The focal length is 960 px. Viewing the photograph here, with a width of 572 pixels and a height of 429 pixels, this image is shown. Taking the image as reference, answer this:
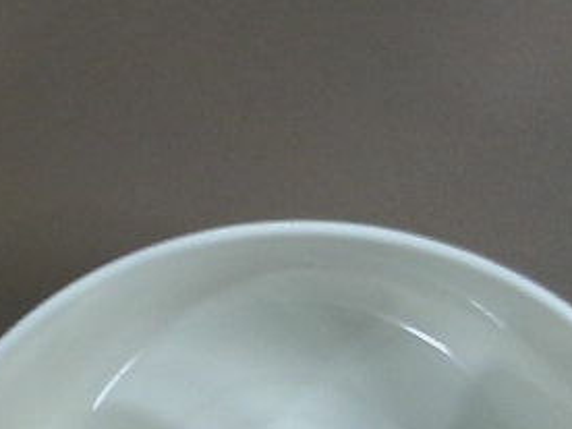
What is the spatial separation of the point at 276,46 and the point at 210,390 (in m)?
0.063

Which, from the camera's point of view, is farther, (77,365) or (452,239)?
(452,239)

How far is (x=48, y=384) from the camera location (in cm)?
15.6

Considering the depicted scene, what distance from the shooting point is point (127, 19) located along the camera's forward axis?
175mm

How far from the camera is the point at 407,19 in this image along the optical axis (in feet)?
0.589

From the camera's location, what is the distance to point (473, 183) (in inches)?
7.12

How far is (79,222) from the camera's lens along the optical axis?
0.175m

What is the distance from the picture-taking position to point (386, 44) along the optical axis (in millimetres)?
179

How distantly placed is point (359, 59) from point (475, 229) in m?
0.037

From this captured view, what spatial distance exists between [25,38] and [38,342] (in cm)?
6.1

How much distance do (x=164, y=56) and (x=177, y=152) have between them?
0.018 metres

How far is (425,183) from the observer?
0.180 metres

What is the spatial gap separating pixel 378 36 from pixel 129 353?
7.3 centimetres

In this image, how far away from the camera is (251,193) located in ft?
0.583

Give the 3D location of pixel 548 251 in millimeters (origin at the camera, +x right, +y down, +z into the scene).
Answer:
(47, 7, 182)

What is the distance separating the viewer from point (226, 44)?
0.580ft

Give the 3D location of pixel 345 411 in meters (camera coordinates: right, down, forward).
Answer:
(0.010, 0.035, 0.174)

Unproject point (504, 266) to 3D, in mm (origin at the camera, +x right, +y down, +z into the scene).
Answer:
(39, 9, 182)
